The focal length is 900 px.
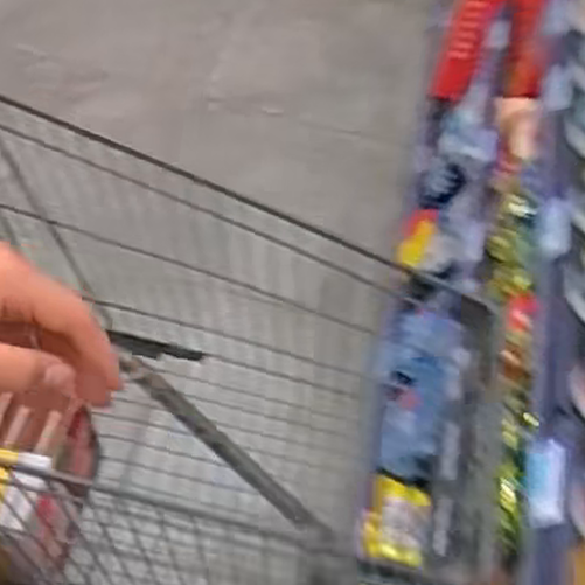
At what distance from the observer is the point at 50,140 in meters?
1.006

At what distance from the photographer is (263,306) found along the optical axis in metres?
1.131

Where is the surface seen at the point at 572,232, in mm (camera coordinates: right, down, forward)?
(306, -65, 1086)

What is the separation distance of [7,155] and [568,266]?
2.158ft

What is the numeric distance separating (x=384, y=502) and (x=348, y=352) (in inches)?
16.53

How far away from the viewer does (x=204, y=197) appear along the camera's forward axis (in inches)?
39.93

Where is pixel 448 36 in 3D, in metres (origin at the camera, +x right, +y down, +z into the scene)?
(0.333, -0.566, 2.108)

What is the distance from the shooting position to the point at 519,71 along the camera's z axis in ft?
5.025

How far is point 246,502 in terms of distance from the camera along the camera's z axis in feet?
3.768

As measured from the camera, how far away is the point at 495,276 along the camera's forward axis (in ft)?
4.310

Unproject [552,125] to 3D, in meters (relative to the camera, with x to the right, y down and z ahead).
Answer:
(0.343, -0.225, 1.313)

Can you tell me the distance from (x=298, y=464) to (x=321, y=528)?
0.284 ft

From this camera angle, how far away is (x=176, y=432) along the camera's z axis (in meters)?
1.177

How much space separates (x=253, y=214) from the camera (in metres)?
1.021

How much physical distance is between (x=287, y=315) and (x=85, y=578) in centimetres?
39.9

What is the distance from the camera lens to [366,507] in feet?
4.864
